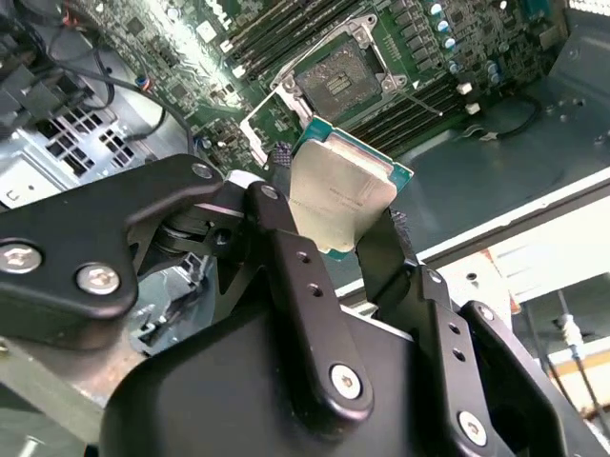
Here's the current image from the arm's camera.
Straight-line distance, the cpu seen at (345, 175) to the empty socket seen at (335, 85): 21.3 centimeters.
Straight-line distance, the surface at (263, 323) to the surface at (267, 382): 1.3 centimeters.
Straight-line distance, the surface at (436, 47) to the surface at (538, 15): 7.7 centimeters.
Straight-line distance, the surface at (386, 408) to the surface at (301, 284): 2.8 centimeters.
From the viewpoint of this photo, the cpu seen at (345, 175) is 14.2 centimeters away.
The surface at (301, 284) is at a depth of 7.8 centimeters.
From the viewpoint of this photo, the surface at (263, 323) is 7.4 centimeters away.
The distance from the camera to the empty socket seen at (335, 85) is 32.7 centimeters.
